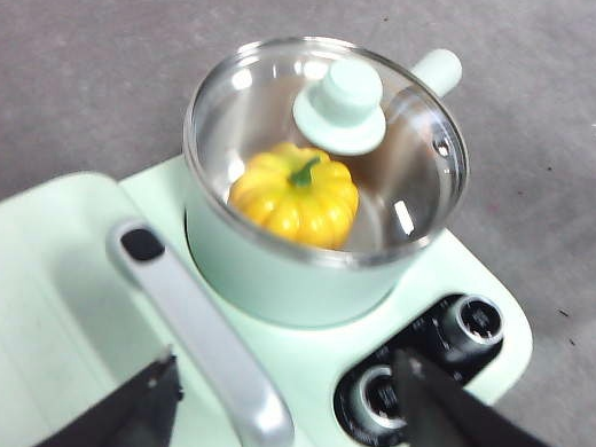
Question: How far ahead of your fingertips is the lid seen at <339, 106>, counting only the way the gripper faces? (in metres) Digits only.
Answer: 0.153

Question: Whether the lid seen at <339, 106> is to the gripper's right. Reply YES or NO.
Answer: YES

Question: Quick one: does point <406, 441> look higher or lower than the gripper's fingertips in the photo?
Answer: lower

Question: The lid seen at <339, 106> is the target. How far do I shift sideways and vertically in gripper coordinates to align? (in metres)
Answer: right: 0.024, up: 0.045

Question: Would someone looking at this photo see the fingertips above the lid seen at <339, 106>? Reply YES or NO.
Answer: NO

